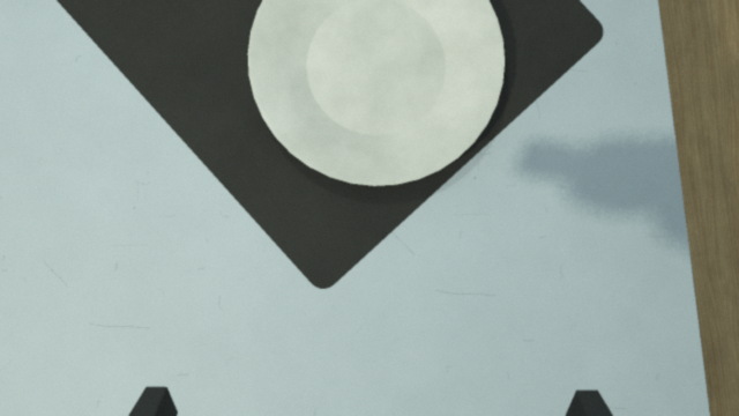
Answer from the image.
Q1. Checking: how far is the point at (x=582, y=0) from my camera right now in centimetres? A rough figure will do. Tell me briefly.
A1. Estimated at 37 cm.

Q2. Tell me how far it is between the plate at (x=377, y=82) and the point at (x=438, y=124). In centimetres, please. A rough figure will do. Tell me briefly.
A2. Around 6 cm.

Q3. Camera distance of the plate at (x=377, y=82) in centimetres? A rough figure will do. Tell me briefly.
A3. Close to 35 cm.

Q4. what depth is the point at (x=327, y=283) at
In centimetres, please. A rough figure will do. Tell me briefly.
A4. Maybe 35 cm.

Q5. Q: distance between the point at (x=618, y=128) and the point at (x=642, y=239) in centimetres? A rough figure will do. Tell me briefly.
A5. It's about 9 cm.

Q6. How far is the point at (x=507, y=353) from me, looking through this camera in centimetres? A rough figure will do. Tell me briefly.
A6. 35 cm.

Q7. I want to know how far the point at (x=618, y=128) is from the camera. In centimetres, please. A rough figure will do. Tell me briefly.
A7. It's roughly 36 cm from the lens.

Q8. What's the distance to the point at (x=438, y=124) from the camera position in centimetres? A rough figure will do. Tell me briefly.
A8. Estimated at 35 cm.

